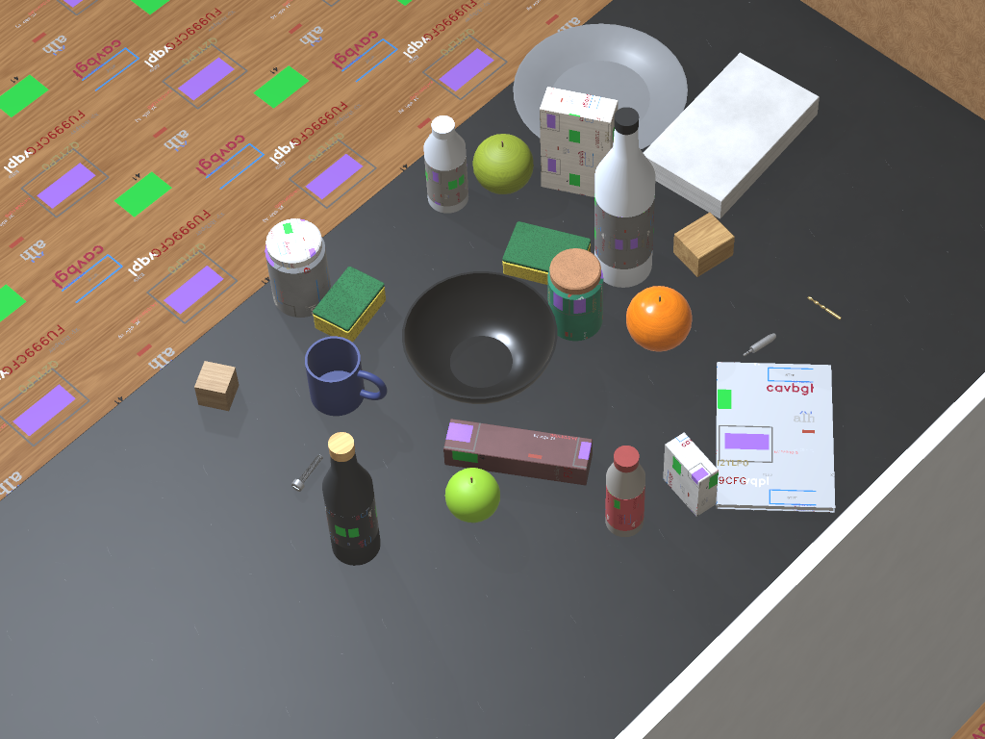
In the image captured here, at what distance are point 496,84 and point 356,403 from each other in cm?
138.4

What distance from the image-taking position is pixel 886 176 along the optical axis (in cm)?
331.6

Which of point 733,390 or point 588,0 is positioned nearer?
point 733,390

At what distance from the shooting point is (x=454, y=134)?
3.21 metres

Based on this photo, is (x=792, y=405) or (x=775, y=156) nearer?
(x=792, y=405)

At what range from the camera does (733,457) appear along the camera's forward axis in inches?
120.49

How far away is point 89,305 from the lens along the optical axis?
413.3 cm

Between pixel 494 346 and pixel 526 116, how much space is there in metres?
0.37

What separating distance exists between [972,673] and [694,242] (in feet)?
2.54

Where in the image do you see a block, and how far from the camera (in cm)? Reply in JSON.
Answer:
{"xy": [703, 244], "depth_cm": 320.8}

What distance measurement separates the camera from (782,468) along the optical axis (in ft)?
10.01

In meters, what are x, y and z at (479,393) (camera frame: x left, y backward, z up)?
(0.016, -3.132, -0.030)

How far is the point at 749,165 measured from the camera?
10.772 ft

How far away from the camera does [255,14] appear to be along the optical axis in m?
4.49

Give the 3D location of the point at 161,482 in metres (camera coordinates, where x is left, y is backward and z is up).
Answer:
(0.414, -3.078, -0.141)

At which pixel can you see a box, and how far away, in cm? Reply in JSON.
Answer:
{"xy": [730, 135], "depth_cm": 331.4}

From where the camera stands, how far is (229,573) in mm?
3002

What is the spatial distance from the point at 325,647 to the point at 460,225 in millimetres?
648
